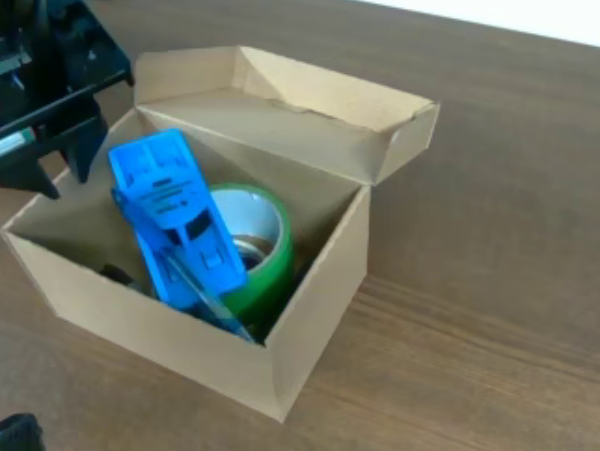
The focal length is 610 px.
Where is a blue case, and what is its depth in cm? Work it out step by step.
Pixel: (153, 166)
Edge pixels: (137, 235), (212, 202)
Size in pixels = sqrt((212 - 137)^2 + (235 - 202)^2) = 82 px
Actual size: about 5.0 cm
Depth = focal length * actual size / size in pixels = 610 * 5.0 / 82 = 37.2 cm
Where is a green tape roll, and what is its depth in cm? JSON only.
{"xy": [254, 213], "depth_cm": 43.2}
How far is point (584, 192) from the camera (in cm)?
53.3
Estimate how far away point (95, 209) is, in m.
0.443
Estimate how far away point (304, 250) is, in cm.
47.1
